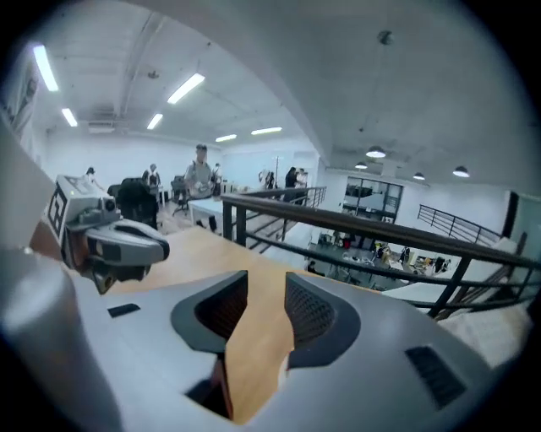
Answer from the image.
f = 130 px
**Question:** Are the camera and the point at x=325, y=99 less than 1m apart?
**Answer:** no

**Question:** What is the distance between the camera and the dark railing @ x=372, y=228? Answer in meters. No need to be exact. Just the number.
**Answer:** 0.5

**Question:** Is the distance from the camera to the point at x=239, y=143 smaller than the distance from the camera to the point at x=179, y=215?
**Answer:** no

**Question:** depth from camera for the point at x=277, y=105
Answer in meters. No need to be exact. Just the number.
**Answer:** 3.3

**Question:** Estimate the distance from the camera to the point at x=249, y=112. Answer in meters. No need to be exact. Just the number.
**Answer:** 3.9

**Question:** What is the distance between the dark railing @ x=372, y=228 and the point at x=150, y=221, measured point to point? Answer in meters. No need to be exact. Just the number.
**Answer:** 1.6

**Question:** How far is the point at x=207, y=113 to the point at x=179, y=215? Answer in meters. No need to be exact. Just the number.
**Answer:** 3.9

